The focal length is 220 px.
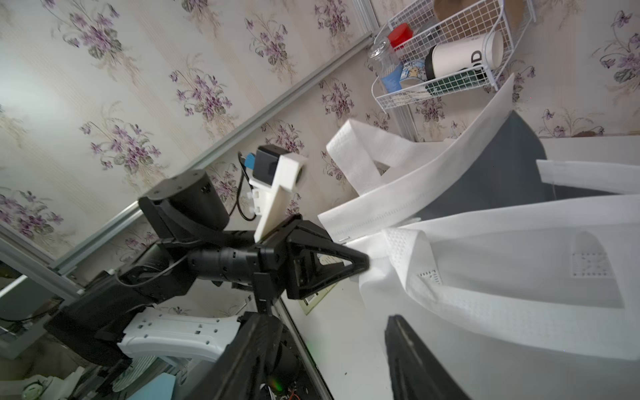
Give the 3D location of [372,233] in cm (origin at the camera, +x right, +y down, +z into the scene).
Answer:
(4.6, 3.0, 20.8)

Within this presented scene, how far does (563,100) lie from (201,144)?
2.837ft

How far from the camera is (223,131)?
0.60 metres

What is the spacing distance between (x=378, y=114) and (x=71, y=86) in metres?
0.81

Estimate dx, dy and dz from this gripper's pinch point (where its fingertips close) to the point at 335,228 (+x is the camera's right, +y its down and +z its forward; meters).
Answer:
(0.012, -0.024, 0.120)

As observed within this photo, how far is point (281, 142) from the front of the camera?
681 millimetres

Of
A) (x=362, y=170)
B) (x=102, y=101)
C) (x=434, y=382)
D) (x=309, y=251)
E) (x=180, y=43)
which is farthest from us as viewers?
(x=180, y=43)

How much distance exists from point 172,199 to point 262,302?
123 millimetres

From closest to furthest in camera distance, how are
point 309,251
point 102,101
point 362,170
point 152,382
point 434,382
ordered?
point 434,382 → point 362,170 → point 309,251 → point 102,101 → point 152,382

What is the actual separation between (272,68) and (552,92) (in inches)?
27.17

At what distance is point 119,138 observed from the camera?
0.51 meters

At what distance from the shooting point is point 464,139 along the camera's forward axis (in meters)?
0.18

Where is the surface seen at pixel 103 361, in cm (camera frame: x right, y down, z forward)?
(-32.1, 22.2, 32.7)

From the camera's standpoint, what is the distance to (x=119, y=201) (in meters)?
0.53

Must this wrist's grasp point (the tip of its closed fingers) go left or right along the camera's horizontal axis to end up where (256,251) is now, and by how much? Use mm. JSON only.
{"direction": "left", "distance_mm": 57}

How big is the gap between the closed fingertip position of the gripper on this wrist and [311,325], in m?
0.45

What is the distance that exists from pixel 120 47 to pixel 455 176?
68.8 centimetres

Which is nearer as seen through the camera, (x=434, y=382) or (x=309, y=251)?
(x=434, y=382)

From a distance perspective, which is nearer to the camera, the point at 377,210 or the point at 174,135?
the point at 377,210

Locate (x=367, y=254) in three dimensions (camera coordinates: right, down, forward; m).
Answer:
(0.043, 0.049, 0.212)

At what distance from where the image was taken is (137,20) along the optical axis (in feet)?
1.61

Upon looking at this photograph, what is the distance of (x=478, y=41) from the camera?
42.6 centimetres

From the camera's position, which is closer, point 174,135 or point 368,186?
point 368,186

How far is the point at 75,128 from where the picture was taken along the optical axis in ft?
1.55

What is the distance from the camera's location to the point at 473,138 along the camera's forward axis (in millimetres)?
186

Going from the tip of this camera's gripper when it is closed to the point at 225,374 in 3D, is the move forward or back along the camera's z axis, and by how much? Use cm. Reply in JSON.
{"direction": "back", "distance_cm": 3.1}

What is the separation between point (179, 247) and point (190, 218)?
5.2cm
